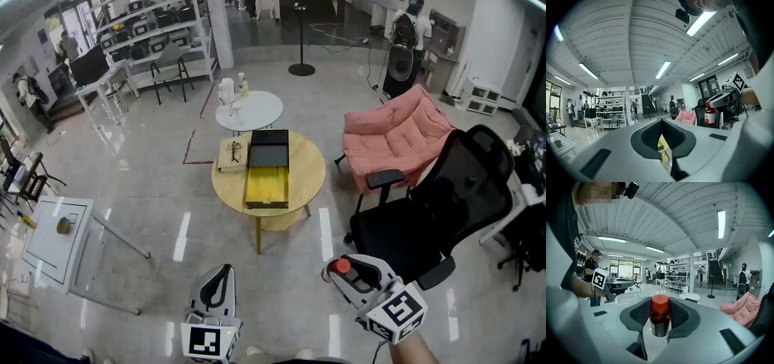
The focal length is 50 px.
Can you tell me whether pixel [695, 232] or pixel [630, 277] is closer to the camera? Of pixel [695, 232] and pixel [630, 277], nearest the camera position is pixel [695, 232].
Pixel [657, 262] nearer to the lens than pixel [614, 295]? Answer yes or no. No.
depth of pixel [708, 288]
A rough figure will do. The depth of pixel [708, 288] is 9 feet.
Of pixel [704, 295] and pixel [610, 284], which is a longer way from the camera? Between pixel [610, 284] and pixel [704, 295], the one that lies farther from the camera is pixel [704, 295].
